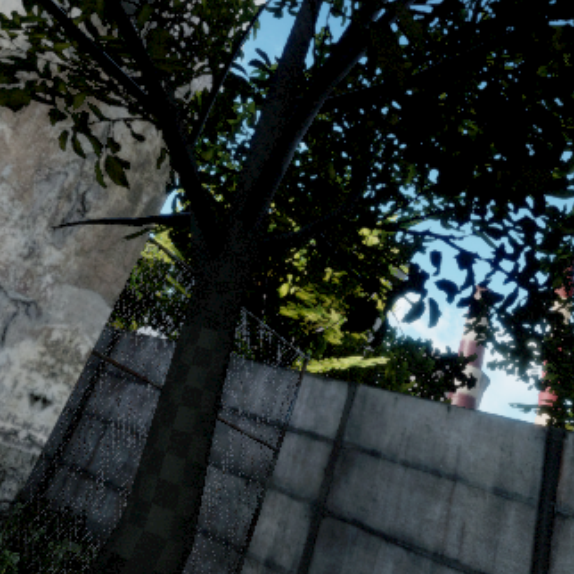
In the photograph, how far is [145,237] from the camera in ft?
21.2

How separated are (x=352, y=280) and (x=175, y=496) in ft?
31.0

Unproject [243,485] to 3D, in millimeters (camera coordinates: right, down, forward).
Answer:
(-726, 3057, 9672)

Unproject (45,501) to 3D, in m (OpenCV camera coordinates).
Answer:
(-4.07, 3.49, 10.05)

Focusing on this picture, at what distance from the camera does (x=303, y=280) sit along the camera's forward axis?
540cm

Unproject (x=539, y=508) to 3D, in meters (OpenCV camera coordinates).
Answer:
(3.02, 2.58, 7.55)

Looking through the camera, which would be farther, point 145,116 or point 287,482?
point 287,482

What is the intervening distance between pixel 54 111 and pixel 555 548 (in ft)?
23.8

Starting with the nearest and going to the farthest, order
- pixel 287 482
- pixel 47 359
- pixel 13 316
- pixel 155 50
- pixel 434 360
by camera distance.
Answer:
pixel 155 50, pixel 13 316, pixel 47 359, pixel 287 482, pixel 434 360

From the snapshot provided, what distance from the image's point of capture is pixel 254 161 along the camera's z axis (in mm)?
3026

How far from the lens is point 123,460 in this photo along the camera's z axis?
36.2ft

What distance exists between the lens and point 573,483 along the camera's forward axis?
7.46 m

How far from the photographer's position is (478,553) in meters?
7.68

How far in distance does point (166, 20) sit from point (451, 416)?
643cm

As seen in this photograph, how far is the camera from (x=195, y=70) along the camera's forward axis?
22.2ft

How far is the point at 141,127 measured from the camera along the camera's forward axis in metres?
6.21

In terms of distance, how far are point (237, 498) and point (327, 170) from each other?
20.7 feet

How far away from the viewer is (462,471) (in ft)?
26.6

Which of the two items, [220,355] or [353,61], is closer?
[353,61]

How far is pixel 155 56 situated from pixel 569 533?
23.1 feet

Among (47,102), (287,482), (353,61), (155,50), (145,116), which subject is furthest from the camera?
(287,482)

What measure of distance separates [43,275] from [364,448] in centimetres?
542

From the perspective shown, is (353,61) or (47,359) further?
(47,359)
